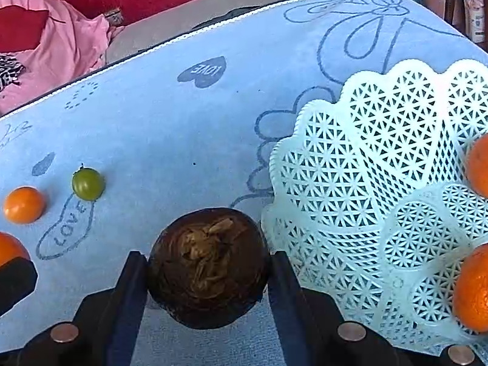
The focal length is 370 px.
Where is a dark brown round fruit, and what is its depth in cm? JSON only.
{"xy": [207, 264], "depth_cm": 10.9}
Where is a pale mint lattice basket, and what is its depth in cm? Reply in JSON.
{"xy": [367, 160], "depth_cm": 21.0}
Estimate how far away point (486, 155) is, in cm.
16.5
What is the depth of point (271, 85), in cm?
35.4
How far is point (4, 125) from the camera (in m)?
0.57
